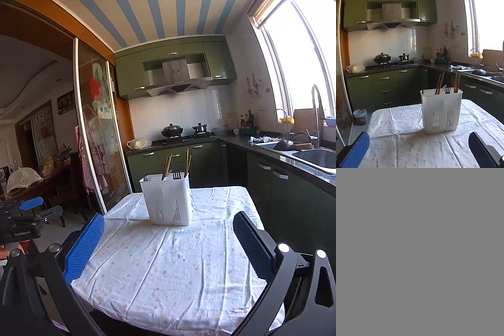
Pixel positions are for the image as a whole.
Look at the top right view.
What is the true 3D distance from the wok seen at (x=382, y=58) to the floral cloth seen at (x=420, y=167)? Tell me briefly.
Approximately 1.94 m.
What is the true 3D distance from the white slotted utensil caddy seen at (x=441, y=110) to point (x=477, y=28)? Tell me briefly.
Approximately 1.69 m.
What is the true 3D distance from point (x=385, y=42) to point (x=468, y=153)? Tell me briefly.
Approximately 2.37 m.
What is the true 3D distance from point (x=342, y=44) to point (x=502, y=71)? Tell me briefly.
Approximately 2.34 m.
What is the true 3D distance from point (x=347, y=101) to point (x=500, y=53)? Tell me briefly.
Approximately 2.23 m.
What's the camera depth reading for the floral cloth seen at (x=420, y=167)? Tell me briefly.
About 0.27 m from the camera.
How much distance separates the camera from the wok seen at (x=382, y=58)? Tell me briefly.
Close to 1.97 m.
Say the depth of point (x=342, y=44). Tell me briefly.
1.71 m, roughly.
